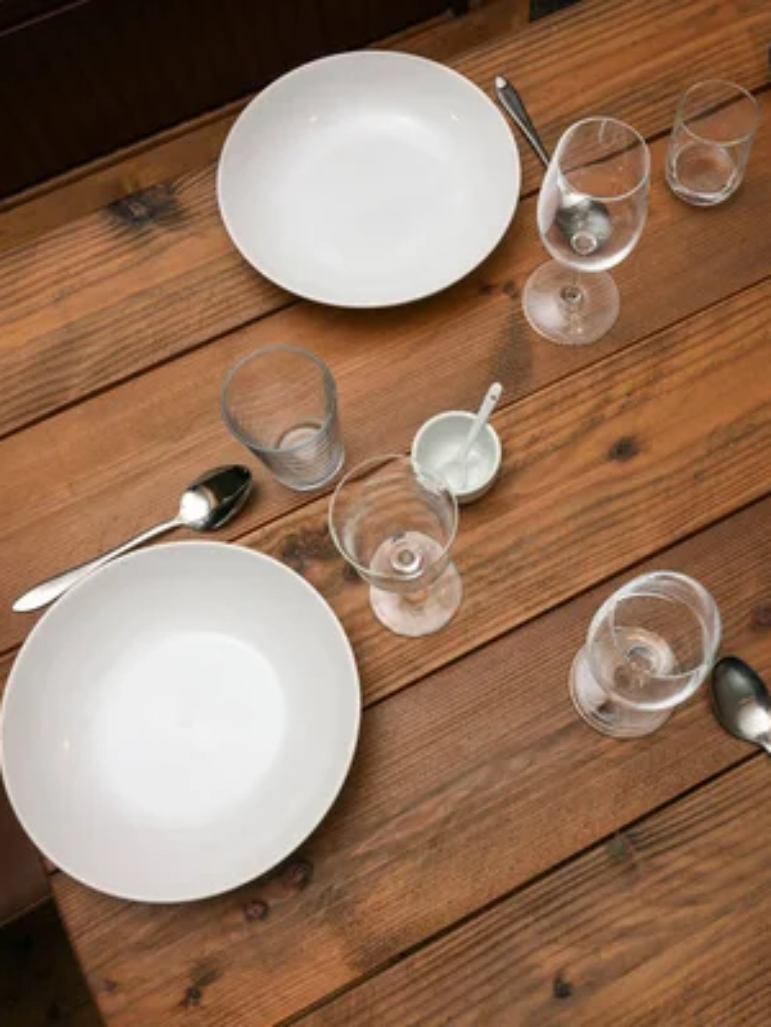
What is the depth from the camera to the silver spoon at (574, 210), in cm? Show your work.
Edge pixels: (494, 88), (609, 239)
Physical size across the view ~ 19.6 cm
Apparent size = sqrt((609 - 494)**2 + (239 - 88)**2) = 190 px
Focal length ~ 1090 px
Depth = focal length * physical size / apparent size = 1090 * 19.6 / 190 = 112.4 cm
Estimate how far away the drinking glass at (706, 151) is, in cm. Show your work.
Edge pixels: (727, 81), (693, 206)
Physical size across the view ~ 14.7 cm
Apparent size = sqrt((727 - 693)**2 + (206 - 81)**2) = 130 px
Depth = focal length * physical size / apparent size = 1090 * 14.7 / 130 = 123.3 cm
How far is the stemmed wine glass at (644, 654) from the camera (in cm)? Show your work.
Edge pixels: (707, 588), (580, 716)
Physical size across the view ~ 16.9 cm
Apparent size = sqrt((707 - 580)**2 + (716 - 588)**2) = 180 px
Depth = focal length * physical size / apparent size = 1090 * 16.9 / 180 = 102.3 cm
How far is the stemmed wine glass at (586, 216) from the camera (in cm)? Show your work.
Edge pixels: (608, 116), (569, 346)
Physical size across the view ~ 24.9 cm
Apparent size = sqrt((608 - 569)**2 + (346 - 116)**2) = 233 px
Depth = focal length * physical size / apparent size = 1090 * 24.9 / 233 = 116.5 cm
